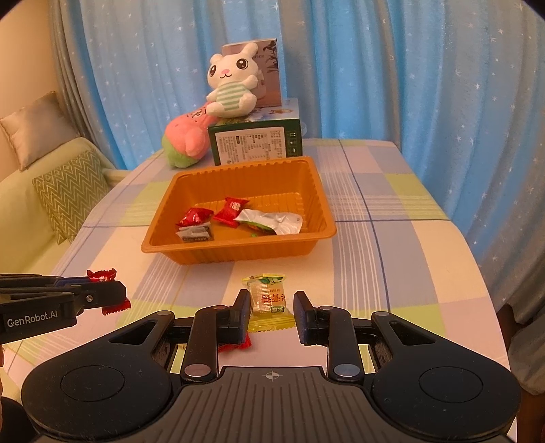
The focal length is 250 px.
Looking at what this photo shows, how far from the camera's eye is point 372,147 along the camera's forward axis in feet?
2.14

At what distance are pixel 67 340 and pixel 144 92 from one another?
1096mm

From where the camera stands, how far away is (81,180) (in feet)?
3.31

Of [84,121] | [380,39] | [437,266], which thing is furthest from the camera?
[84,121]

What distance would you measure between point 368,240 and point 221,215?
251mm

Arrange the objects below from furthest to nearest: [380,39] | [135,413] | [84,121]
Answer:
[84,121], [380,39], [135,413]

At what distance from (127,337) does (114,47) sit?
140.5 cm

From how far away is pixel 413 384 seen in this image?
47 millimetres

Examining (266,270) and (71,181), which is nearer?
(266,270)

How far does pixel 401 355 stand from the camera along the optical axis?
5.9 cm

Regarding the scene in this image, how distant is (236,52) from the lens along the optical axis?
497 millimetres

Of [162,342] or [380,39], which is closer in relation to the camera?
[162,342]

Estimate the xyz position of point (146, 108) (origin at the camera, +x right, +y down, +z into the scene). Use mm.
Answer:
(-605, -609, 1007)

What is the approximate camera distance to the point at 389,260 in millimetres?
349

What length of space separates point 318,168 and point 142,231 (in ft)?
1.36

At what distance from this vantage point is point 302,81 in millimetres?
647

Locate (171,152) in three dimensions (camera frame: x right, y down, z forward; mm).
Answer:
(-267, -220, 615)

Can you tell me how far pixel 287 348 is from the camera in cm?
27.1

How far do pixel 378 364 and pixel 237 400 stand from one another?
0.05m

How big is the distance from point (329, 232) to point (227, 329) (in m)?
0.25

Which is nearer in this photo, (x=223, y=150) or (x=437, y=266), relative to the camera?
(x=437, y=266)

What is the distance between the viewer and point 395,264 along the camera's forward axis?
34.2cm

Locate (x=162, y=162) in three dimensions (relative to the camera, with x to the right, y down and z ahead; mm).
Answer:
(-339, -228, 717)
